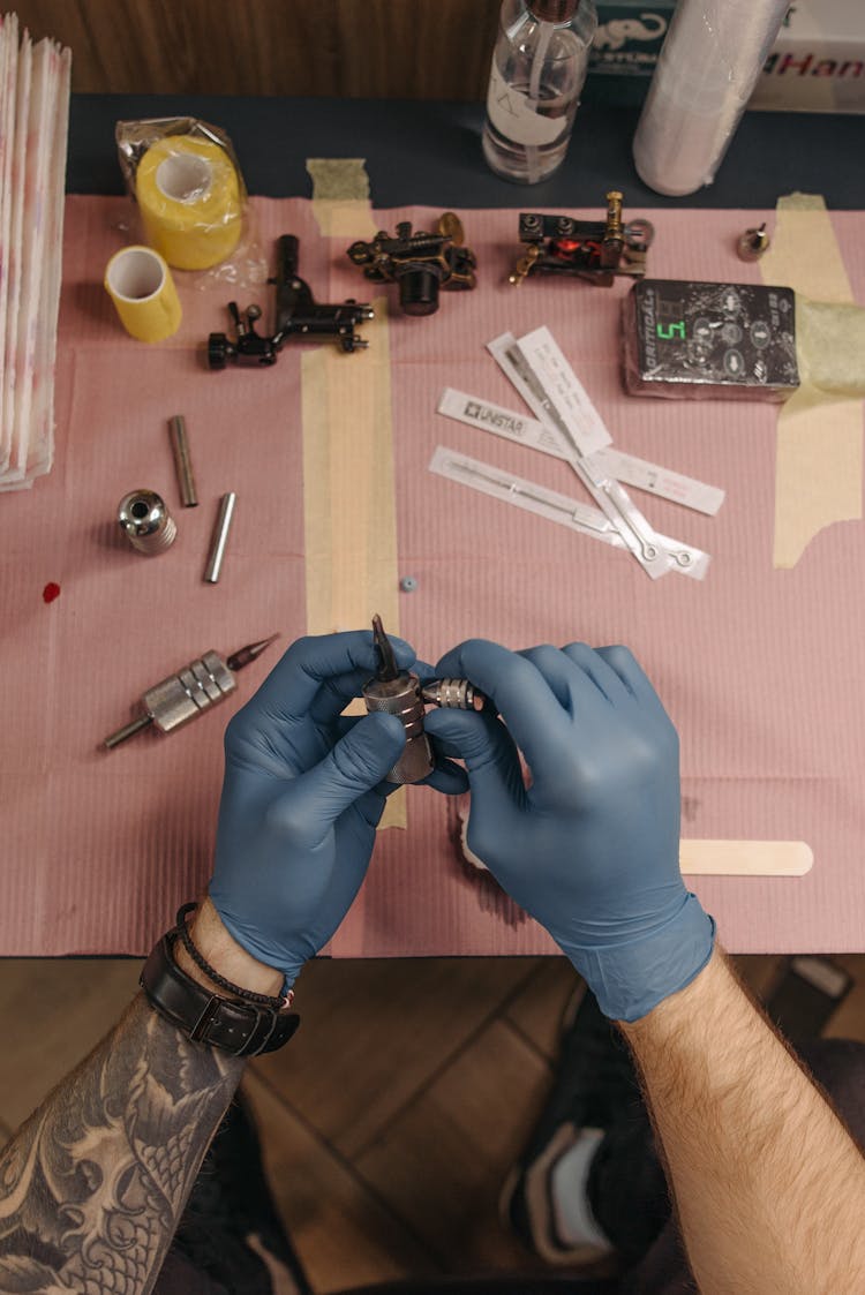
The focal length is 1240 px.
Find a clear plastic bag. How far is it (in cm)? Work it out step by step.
Position in the image: (190, 198)
Edges: (144, 121), (243, 285)
Span in the image = √((243 − 144)² + (285 − 121)²) = 192 px
True span ≈ 10.7 cm
Depth = focal length × true span / span in the image = 1240 × 10.7 / 192 = 69.1 cm
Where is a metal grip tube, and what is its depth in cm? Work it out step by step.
Position in the image: (411, 722)
Edges: (391, 680), (419, 781)
Span in the image = √((419 − 391)² + (781 − 680)²) = 105 px
True span ≈ 4.8 cm
Depth = focal length × true span / span in the image = 1240 × 4.8 / 105 = 56.7 cm
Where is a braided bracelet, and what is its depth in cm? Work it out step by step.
Position in the image: (220, 978)
Edges: (177, 927), (280, 1010)
Span in the image = √((280 − 177)² + (1010 − 927)²) = 132 px
True span ≈ 6.4 cm
Depth = focal length × true span / span in the image = 1240 × 6.4 / 132 = 60.1 cm
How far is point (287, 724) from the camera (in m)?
0.617
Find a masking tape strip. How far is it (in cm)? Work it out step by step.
Position in the image: (351, 494)
Edges: (375, 303), (382, 823)
Span in the image = √((382 − 375)² + (823 − 303)²) = 520 px
True span ≈ 29.5 cm
Depth = focal length × true span / span in the image = 1240 × 29.5 / 520 = 70.3 cm
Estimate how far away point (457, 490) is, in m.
0.707
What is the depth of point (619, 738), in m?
0.584
